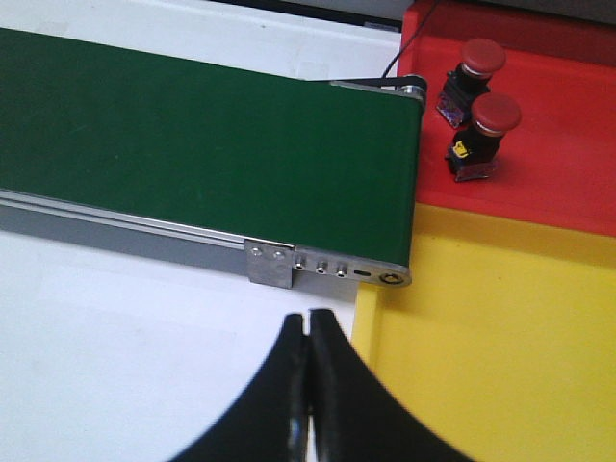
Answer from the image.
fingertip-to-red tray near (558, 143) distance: 43.0 cm
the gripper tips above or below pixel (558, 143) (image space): below
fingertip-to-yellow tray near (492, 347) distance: 28.3 cm
